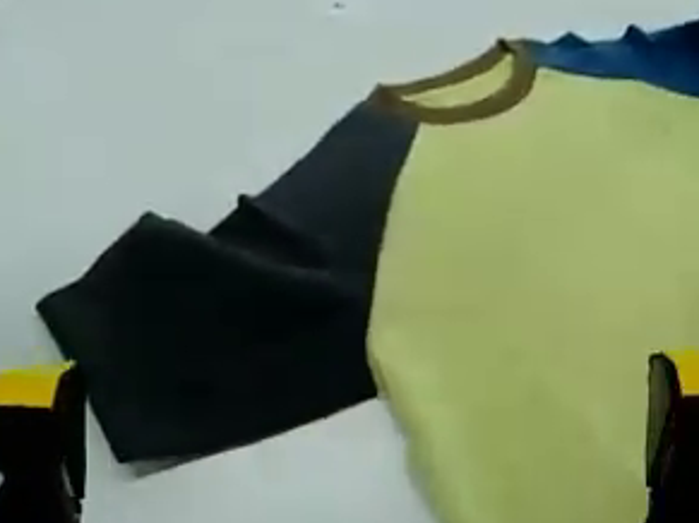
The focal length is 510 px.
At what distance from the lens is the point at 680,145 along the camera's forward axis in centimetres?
29.1

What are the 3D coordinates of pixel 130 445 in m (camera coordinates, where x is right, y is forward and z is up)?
(-0.097, 0.208, -0.089)

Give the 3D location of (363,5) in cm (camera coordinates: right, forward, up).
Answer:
(1.4, 45.4, 24.8)

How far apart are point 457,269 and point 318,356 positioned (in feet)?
0.271

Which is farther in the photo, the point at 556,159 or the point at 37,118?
the point at 37,118

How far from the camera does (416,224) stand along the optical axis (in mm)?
281

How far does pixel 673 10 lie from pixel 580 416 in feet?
1.481

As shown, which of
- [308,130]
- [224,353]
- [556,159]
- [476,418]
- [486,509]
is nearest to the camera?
[486,509]

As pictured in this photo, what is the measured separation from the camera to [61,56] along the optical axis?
46.7 cm

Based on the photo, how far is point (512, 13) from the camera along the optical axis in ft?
1.387

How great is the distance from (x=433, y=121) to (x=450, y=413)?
200 millimetres

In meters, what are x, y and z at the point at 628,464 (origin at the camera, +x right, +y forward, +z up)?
(0.118, 0.188, -0.096)

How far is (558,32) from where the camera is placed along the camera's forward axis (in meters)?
0.397

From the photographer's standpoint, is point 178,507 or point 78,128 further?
point 78,128

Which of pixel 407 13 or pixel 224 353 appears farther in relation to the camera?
pixel 407 13

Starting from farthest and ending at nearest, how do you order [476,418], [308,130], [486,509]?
[308,130], [476,418], [486,509]

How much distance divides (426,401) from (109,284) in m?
0.181

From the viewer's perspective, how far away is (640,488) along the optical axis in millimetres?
181

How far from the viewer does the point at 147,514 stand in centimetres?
19.8

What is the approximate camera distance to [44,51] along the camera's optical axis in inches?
18.96

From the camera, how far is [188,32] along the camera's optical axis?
45.9 centimetres

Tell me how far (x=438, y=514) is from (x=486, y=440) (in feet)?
0.127

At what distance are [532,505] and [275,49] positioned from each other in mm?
398
